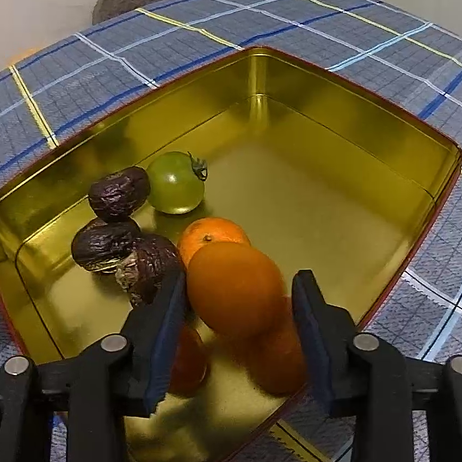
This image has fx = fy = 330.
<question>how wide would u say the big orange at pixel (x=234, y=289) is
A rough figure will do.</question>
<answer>Maybe 3 cm.</answer>
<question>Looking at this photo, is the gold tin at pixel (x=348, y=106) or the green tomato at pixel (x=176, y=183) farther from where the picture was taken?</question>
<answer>The gold tin is further.</answer>
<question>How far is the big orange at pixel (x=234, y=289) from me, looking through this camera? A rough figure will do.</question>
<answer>The depth is 10 cm.</answer>
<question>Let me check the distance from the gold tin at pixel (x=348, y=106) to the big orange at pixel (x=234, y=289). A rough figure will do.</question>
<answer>roughly 17 cm</answer>
